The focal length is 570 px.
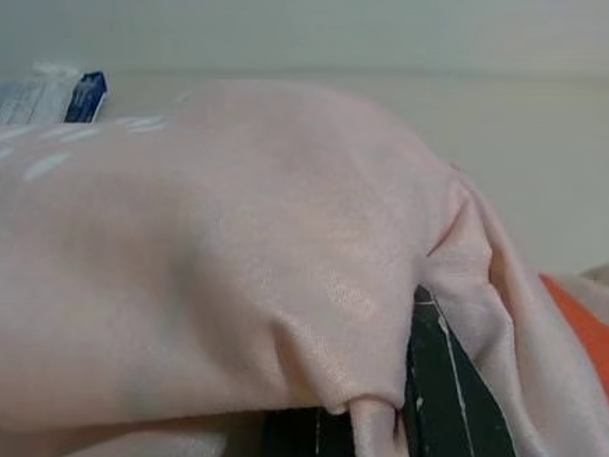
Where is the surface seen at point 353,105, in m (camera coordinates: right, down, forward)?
(0.010, -0.025, 0.116)

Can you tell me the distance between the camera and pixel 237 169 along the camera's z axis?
0.316 ft

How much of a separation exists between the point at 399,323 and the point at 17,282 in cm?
6.8

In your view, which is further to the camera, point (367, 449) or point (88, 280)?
point (88, 280)

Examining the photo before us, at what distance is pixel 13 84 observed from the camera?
2.808 feet

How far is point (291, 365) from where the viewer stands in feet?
0.23

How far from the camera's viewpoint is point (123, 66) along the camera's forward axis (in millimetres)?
876

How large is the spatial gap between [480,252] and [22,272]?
0.09 m

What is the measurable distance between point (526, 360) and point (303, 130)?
0.06 meters

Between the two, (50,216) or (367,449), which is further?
(50,216)

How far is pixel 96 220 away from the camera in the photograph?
0.10 m

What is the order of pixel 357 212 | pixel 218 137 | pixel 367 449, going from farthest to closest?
pixel 218 137
pixel 357 212
pixel 367 449

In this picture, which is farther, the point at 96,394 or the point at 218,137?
the point at 218,137

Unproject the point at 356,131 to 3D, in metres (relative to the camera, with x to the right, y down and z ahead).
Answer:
(0.010, -0.018, 0.108)

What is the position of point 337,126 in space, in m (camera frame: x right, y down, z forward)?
(0.006, -0.019, 0.107)

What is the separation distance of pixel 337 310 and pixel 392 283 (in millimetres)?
10

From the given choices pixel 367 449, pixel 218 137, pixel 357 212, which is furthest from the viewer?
pixel 218 137

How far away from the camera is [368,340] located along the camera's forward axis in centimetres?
7.1

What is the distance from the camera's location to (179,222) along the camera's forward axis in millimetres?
89

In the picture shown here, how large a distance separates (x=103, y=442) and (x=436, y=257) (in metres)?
0.06

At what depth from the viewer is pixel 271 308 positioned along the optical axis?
0.07 m

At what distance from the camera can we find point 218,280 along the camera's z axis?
0.254 feet

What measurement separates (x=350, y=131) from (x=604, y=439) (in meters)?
0.07
